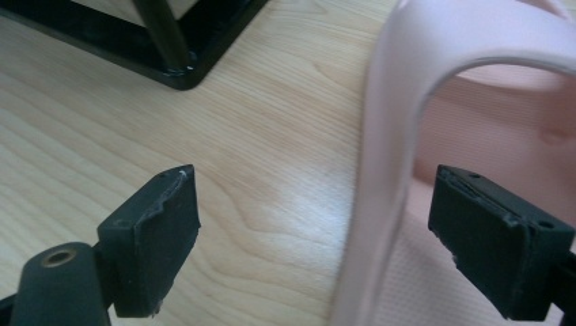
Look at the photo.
The distance between the lens and the spot at pixel [154, 122] is 179 mm.
In camera coordinates, the spot at pixel [397, 213] has a depth of 106 mm.
The camera sees the spot at pixel [421, 194] at a depth of 142 mm.
The picture puts the spot at pixel [212, 181] at a depth of 159 mm.
The actual distance between the spot at pixel [352, 61] and the spot at pixel [397, 213] is close to 118 mm.
Measured from the camera, the closer of the spot at pixel [88, 106] and the spot at pixel [379, 71] is the spot at pixel [379, 71].
The camera is separated from the spot at pixel [352, 61] by 190 mm.
Measured point to point, the spot at pixel [421, 194] and the spot at pixel [154, 122] are 156 mm apart.
